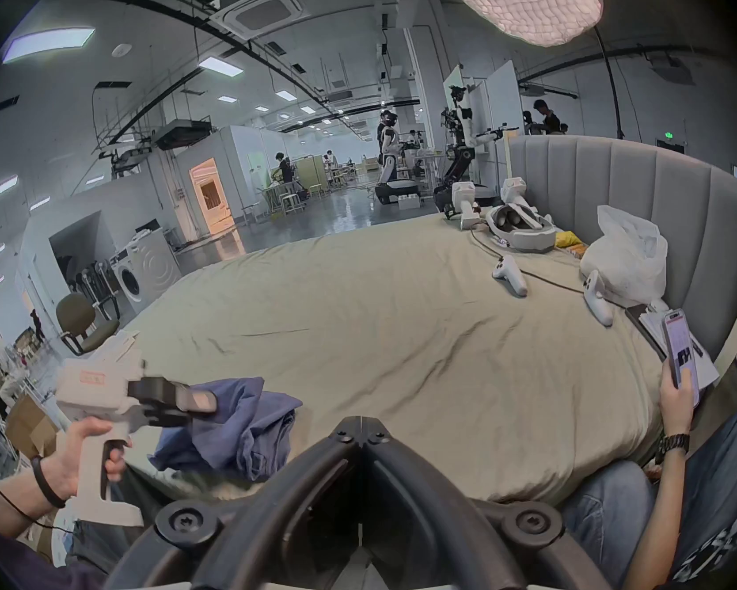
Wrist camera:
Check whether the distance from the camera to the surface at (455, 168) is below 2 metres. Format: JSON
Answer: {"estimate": false}
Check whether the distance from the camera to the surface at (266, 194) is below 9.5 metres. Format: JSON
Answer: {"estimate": true}
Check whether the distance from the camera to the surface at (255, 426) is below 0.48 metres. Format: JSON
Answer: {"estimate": true}
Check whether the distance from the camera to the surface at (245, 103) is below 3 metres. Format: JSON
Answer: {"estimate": false}
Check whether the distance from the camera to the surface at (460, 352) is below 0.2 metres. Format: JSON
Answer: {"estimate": false}
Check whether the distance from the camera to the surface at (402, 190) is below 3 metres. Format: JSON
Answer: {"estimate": false}
